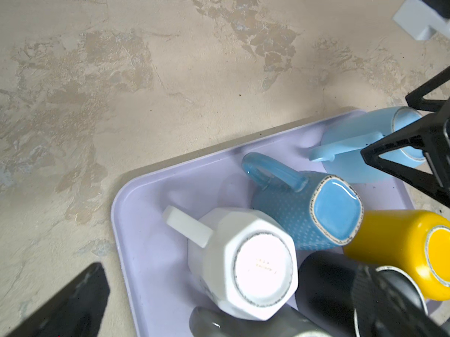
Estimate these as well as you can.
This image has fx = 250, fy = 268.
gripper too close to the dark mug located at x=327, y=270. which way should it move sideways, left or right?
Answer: left
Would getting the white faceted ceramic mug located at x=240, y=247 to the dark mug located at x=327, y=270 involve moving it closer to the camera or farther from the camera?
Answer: farther
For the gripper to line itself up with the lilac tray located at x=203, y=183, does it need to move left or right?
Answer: left
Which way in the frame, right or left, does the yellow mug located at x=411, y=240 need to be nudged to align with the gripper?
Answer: left
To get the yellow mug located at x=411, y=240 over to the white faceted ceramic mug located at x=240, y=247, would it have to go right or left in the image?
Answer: left
